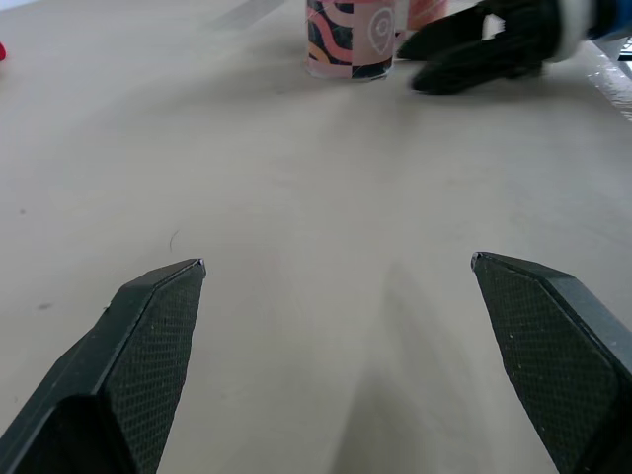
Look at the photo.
How far off is the point at column 251, row 87 from whoever took this picture?
a) 30.2 centimeters
b) 14.7 centimeters
c) 7.2 centimeters
d) 62.1 centimeters
a
Along the viewing direction, how far away is the point at column 500, row 242?
a) 22.9 centimeters
b) 10.2 centimeters
c) 15.3 centimeters
c
Compute the norm of the vector from the point at column 251, row 87 to the point at column 29, row 374.
a) 17.3 centimeters
b) 24.7 centimeters
b
Need depth of the point at column 29, row 374 from the camera.
a) 19.0 centimeters
b) 11.3 centimeters
c) 53.4 centimeters
d) 31.9 centimeters
b
Report the depth value at the point at column 539, row 366.
a) 1.9 centimeters
b) 1.0 centimeters
c) 7.4 centimeters
d) 3.7 centimeters
c
What depth does the camera see the point at column 447, row 185 at?
a) 18.6 centimeters
b) 10.1 centimeters
a
Determine whether the point at column 331, row 452 is positioned farther from the camera than the point at column 438, row 195.
a) No
b) Yes
a
What's the length of the vector from the point at column 500, row 242 to the point at column 331, row 452?
a) 10.2 centimeters
b) 73.3 centimeters
c) 19.7 centimeters
d) 38.0 centimeters
a
